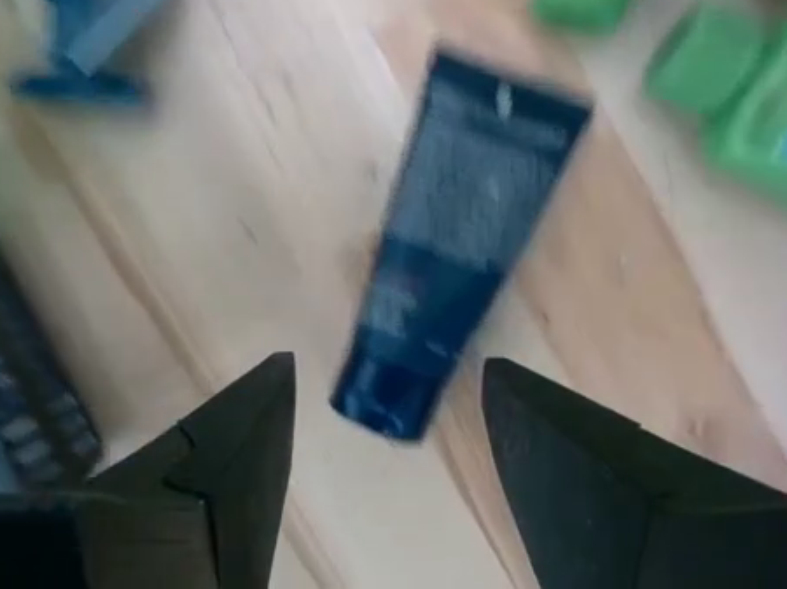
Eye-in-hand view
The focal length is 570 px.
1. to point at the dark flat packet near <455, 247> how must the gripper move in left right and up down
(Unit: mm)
Right: 20 millimeters, up: 13 millimeters.
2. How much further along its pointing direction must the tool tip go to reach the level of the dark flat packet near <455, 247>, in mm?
44 millimeters.
